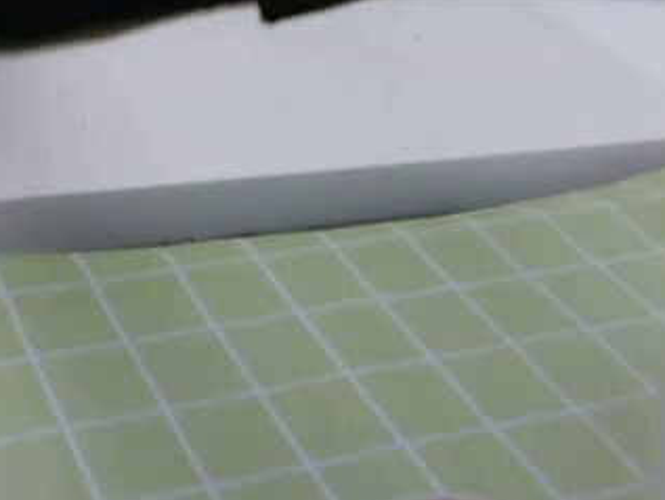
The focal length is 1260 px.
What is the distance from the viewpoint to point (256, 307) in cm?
55.9

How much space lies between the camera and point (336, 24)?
0.86m

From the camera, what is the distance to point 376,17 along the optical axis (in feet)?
2.88

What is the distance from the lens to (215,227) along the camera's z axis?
66.1 centimetres

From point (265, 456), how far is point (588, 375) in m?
0.15

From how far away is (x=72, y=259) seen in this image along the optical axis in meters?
0.58

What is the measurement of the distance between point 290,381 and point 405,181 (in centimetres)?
21.1

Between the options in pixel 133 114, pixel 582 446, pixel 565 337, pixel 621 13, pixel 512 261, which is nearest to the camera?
pixel 582 446

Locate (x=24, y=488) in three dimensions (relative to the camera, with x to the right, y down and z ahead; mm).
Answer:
(-109, 85, 440)

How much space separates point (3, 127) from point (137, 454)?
0.905 ft

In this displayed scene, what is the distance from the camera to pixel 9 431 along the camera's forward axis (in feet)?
1.53

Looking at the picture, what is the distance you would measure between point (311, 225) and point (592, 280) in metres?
0.15

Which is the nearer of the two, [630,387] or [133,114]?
[630,387]

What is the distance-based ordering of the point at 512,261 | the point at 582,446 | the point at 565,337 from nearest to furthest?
the point at 582,446, the point at 565,337, the point at 512,261

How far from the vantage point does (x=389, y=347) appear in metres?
0.54

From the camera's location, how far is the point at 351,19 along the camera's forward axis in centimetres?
86.9

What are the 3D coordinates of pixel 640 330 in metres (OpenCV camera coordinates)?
(0.137, 0.036, 0.577)

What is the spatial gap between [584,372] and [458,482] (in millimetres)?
99

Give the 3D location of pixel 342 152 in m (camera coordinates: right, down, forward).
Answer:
(0.006, -0.053, 0.697)

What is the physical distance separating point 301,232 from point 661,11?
0.29m

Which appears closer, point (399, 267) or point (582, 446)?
point (582, 446)

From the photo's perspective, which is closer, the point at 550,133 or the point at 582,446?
the point at 582,446

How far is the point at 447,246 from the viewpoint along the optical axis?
62.5 cm
